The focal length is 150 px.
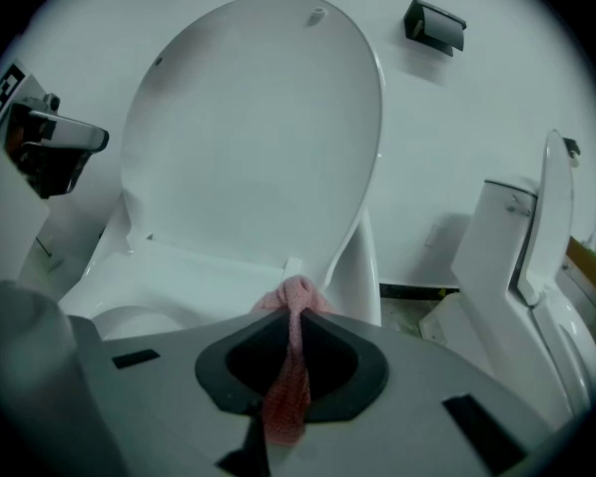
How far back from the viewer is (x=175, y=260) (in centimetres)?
15.1

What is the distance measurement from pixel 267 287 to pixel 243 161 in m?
0.131

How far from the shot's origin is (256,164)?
143 mm

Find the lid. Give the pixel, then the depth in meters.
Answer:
(255,131), 0.133 meters

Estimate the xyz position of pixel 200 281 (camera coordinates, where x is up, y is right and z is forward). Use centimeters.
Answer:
(-4.4, -9.8, 13.4)

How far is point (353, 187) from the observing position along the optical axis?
122 millimetres

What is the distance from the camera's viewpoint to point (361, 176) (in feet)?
0.384

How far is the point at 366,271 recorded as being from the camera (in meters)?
0.124

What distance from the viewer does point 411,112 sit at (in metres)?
0.308

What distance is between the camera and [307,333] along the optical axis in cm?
9.1

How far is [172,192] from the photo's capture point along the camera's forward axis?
0.163 m

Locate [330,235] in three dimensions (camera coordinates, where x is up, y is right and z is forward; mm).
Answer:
(3, 31, 141)

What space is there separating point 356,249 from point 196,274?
164mm

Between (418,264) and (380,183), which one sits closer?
(380,183)

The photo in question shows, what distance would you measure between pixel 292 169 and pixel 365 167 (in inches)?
2.62

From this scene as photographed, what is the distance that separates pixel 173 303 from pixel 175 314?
0.011 metres

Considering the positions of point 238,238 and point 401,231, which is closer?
point 238,238

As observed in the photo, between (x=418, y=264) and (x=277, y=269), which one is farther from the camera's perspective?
(x=418, y=264)
